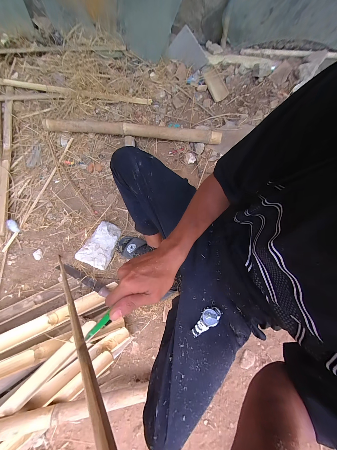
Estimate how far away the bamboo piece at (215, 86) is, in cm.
90.9
